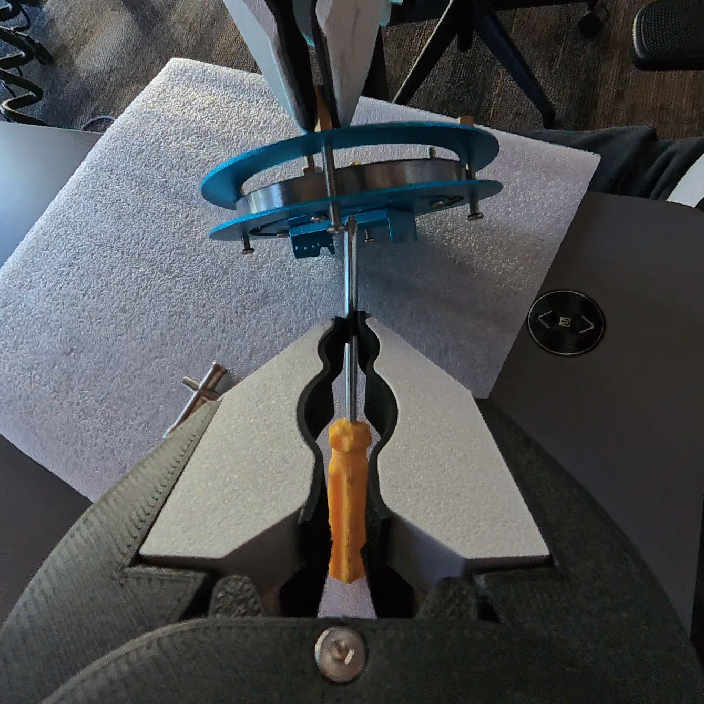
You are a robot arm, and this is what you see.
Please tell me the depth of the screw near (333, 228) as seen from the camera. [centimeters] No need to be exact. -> 13
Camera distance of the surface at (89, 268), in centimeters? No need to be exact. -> 27
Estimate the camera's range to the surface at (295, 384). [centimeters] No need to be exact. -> 10
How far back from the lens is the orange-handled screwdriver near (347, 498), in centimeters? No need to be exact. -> 14
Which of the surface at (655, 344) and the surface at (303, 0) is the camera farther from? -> surface at (655, 344)
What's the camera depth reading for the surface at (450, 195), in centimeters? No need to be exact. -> 15
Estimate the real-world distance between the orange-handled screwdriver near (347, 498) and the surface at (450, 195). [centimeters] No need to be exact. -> 11
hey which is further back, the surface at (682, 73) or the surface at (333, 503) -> surface at (682, 73)
